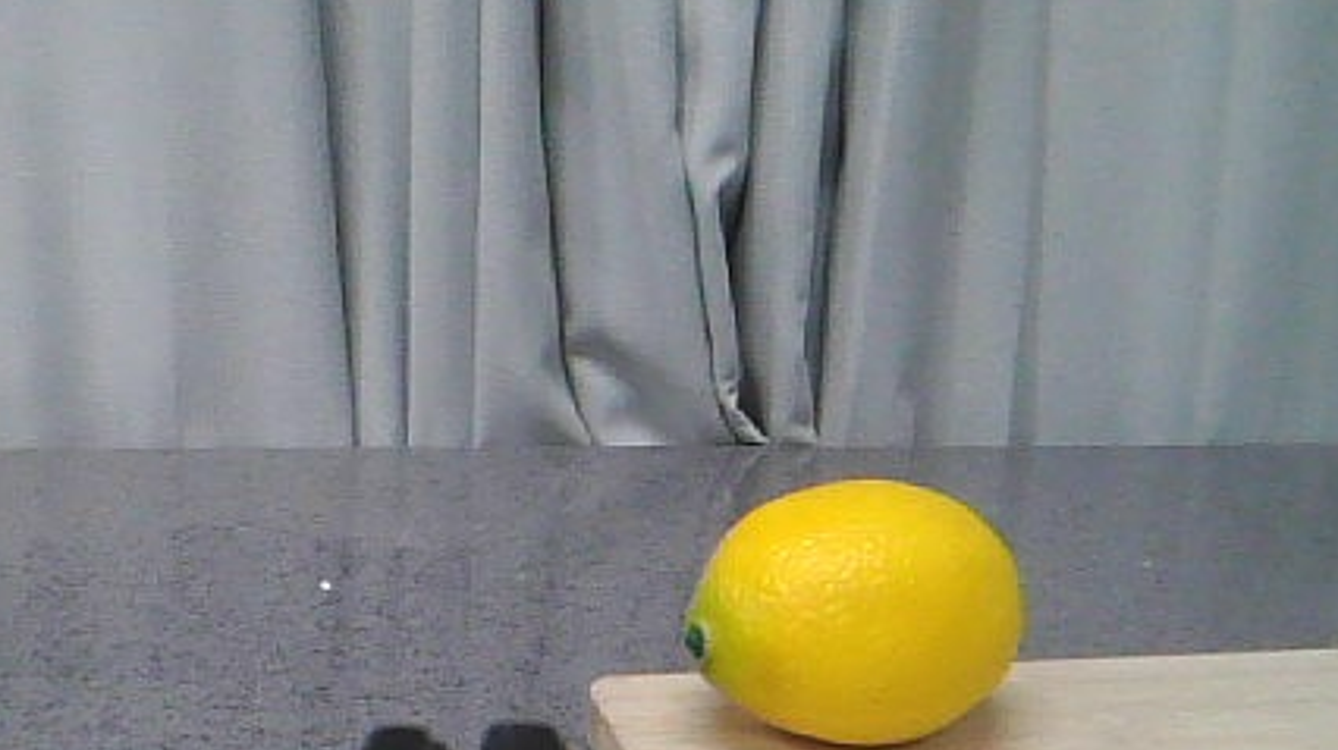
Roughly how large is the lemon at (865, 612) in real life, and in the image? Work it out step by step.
Actual size ≈ 7.8 cm
Opposite edges: (706, 569), (1015, 653)
Size in the image = √((1015 − 706)² + (653 − 569)²) = 320 px
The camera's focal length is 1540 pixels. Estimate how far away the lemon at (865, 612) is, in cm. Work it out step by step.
Depth = focal length × actual size ÷ size in the image = 1540 × 7.8 ÷ 320 = 37.5 cm
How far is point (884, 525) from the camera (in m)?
0.376
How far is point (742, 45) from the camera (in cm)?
71.5
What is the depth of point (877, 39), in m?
0.736
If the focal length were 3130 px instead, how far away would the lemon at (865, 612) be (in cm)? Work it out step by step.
Depth = focal length × actual size ÷ size in the image = 3130 × 7.8 ÷ 320 = 76.3 cm
